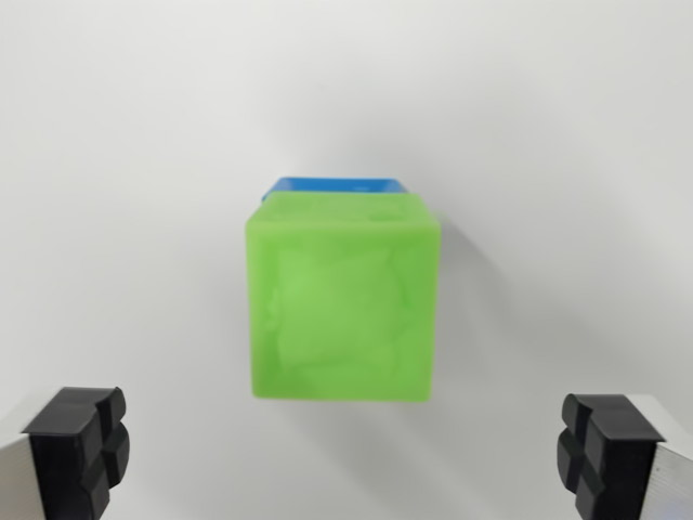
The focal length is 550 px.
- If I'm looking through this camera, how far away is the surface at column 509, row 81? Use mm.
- 241 mm or so.
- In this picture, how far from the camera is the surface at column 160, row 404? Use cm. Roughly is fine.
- Close to 28 cm.
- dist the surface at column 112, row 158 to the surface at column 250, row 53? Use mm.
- About 78 mm apart.
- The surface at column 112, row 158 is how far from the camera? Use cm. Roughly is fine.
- About 25 cm.
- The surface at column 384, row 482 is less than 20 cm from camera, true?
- no
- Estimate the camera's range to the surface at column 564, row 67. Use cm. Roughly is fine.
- Approximately 24 cm.
